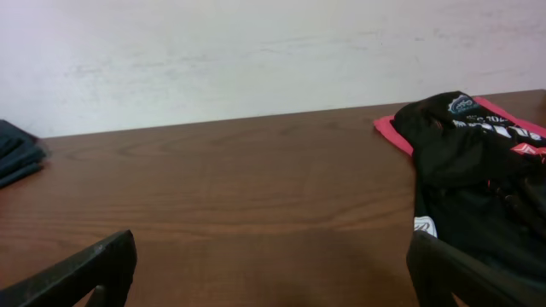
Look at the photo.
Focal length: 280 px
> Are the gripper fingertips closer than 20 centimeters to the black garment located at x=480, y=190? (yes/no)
No
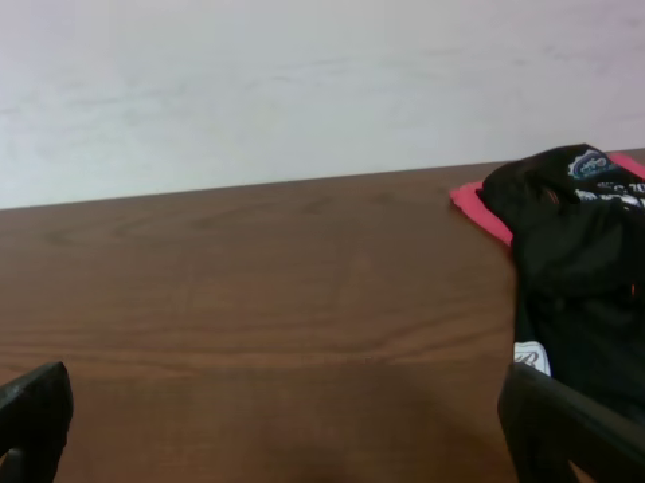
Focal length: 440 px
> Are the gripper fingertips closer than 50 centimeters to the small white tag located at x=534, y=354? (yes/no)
Yes
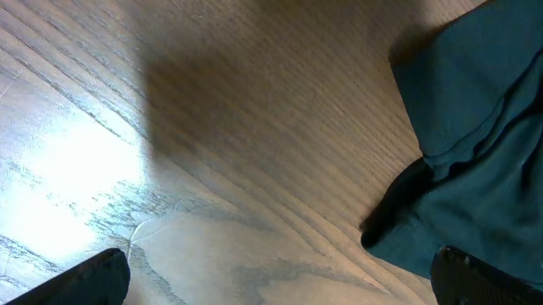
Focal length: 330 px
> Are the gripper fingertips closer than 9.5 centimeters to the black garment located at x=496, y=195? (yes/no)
No
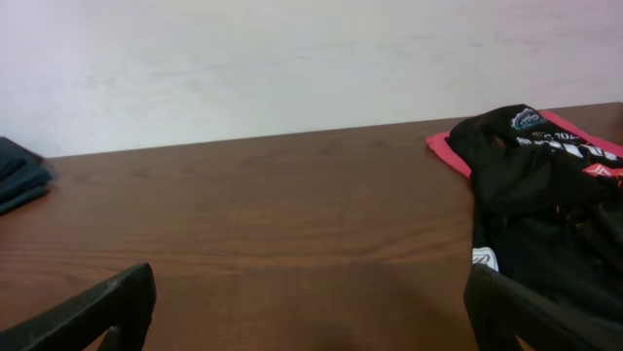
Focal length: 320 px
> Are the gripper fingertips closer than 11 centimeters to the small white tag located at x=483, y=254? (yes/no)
No
